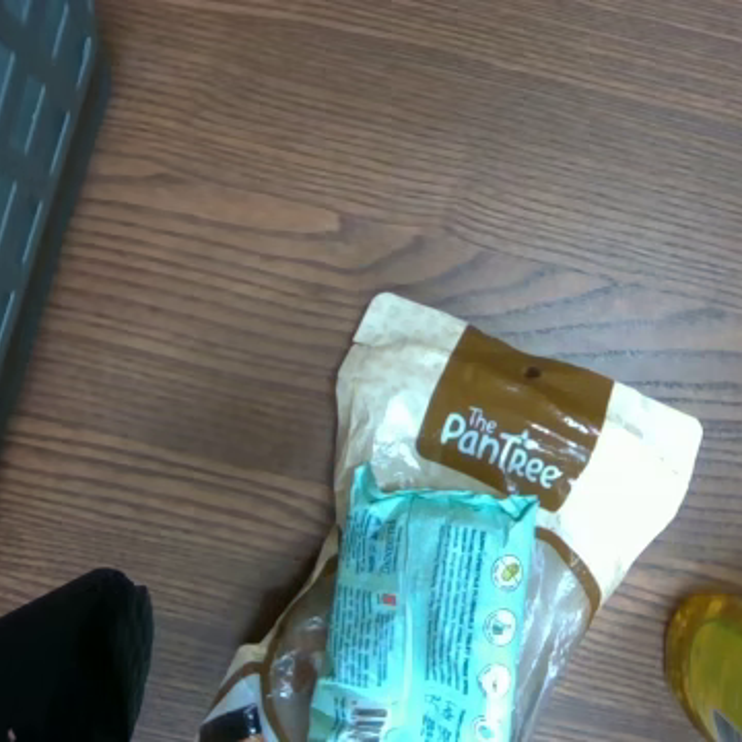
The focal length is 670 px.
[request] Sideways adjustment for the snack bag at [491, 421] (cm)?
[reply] 1.3 cm right to line up with the snack bag at [491, 421].
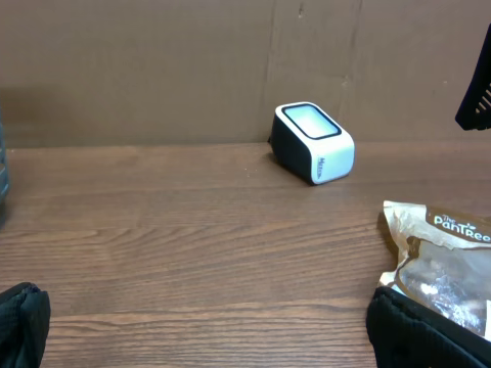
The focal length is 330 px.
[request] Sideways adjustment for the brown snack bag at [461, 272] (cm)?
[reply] 22.6 cm right to line up with the brown snack bag at [461, 272].
